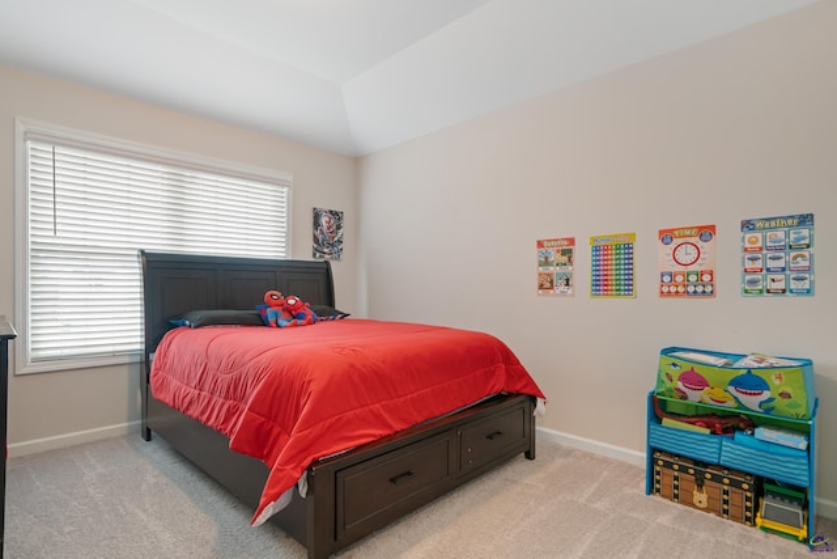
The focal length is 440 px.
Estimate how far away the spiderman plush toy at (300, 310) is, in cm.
346.1
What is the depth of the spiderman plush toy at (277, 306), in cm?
335.0
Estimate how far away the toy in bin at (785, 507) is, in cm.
197.2
